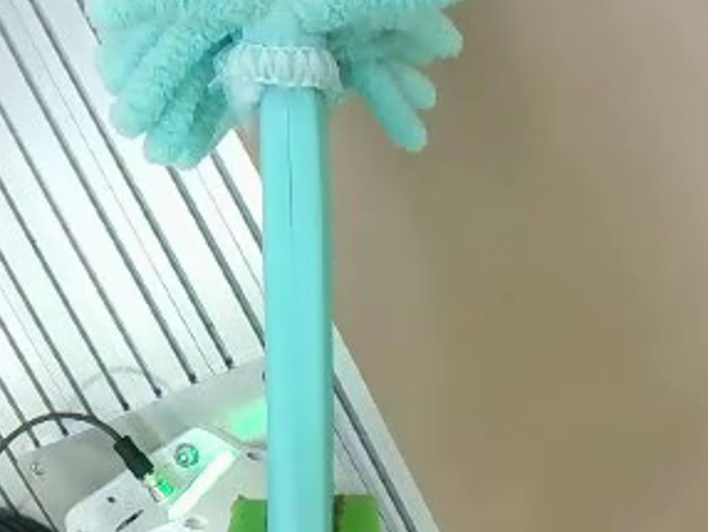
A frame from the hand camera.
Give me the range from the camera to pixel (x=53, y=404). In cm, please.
around 61.9 centimeters
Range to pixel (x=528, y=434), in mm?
around 394 millimeters
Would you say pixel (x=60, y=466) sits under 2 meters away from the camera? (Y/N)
Y
